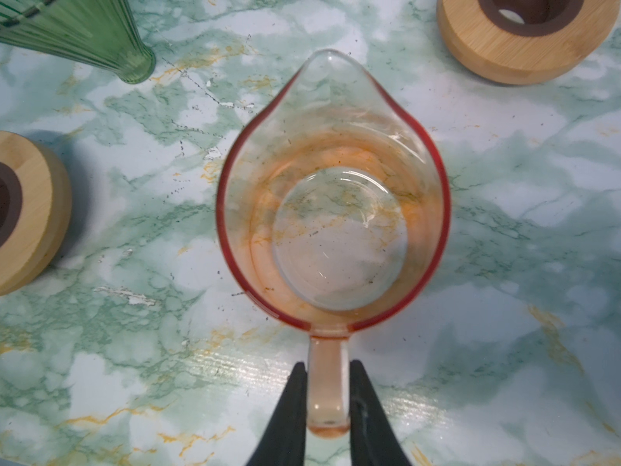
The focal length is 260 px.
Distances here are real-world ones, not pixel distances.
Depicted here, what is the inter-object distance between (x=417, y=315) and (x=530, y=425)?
79mm

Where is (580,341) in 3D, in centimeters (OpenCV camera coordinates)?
(15.4, 5.8, 13.9)

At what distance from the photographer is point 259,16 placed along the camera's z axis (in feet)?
0.65

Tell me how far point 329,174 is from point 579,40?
159 mm

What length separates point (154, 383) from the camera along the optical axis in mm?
171

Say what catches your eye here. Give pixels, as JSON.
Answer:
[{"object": "orange glass pitcher", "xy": [331, 193]}, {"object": "green glass dripper", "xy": [53, 32]}]

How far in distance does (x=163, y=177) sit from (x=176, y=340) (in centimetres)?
10.4

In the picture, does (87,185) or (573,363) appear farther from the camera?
(87,185)

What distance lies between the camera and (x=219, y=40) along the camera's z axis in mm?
199

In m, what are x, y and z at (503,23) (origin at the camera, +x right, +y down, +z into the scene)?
(0.114, -0.116, 0.143)

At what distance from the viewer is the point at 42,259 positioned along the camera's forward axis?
17.1 cm

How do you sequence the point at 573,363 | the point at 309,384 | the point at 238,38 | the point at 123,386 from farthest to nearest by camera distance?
1. the point at 238,38
2. the point at 123,386
3. the point at 573,363
4. the point at 309,384

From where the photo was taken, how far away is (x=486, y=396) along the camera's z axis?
0.14 meters

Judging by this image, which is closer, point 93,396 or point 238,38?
point 93,396

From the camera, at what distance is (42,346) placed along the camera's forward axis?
0.607 ft

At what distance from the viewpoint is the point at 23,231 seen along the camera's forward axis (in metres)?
0.17

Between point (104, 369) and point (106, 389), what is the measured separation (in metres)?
0.01

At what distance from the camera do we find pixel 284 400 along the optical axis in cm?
7.3
